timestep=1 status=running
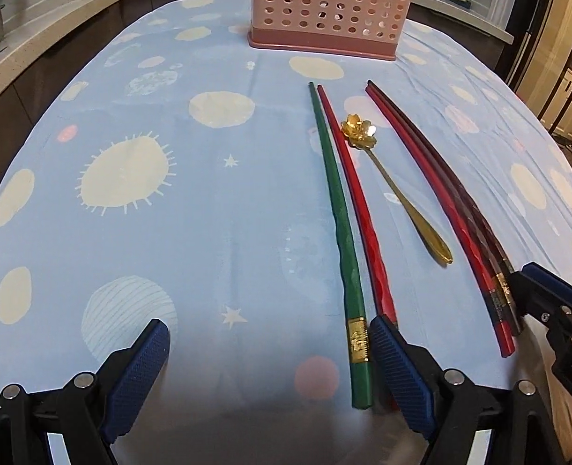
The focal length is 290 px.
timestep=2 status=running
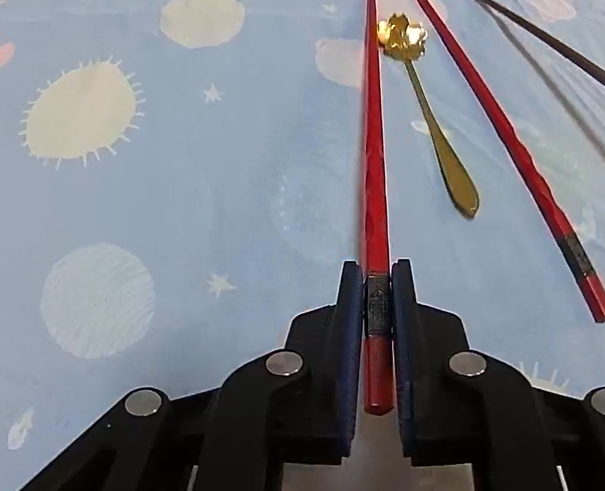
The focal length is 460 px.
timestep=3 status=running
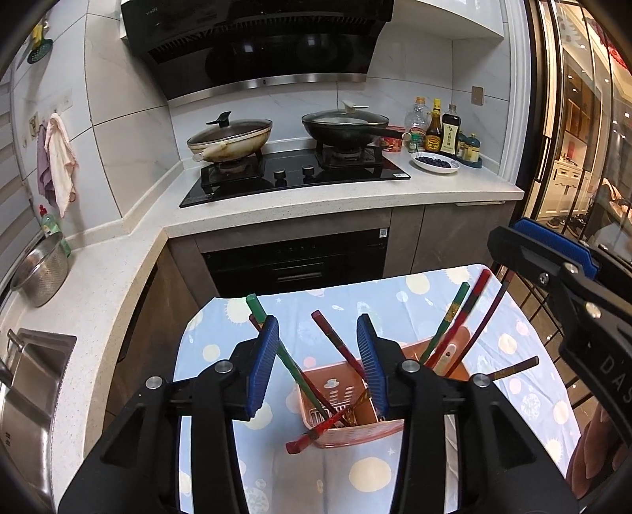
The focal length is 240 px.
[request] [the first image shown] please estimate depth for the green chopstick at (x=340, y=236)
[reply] 14.5 centimeters or so.
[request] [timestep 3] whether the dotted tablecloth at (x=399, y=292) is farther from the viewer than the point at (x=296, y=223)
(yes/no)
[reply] No.
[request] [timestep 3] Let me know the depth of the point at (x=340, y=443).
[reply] The point at (x=340, y=443) sits about 24.1 centimeters away.
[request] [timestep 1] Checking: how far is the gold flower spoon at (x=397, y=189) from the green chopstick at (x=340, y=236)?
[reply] approx 5.6 centimeters
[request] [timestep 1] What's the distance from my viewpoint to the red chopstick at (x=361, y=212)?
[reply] Close to 15.3 centimeters.
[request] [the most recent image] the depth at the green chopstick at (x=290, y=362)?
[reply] Somewhere near 16.9 centimeters.
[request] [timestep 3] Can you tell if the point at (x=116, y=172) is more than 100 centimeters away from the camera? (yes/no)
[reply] No.
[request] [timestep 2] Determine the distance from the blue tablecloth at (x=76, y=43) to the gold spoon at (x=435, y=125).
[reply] ~20.4 centimeters
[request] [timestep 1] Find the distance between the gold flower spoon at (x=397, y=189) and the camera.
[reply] 17.0 centimeters from the camera.
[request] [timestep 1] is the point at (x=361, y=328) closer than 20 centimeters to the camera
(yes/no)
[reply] Yes.
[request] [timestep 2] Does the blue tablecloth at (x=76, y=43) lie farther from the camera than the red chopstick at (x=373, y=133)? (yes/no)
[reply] Yes.
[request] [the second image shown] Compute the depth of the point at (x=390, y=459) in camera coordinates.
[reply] It's roughly 14.0 centimeters from the lens.
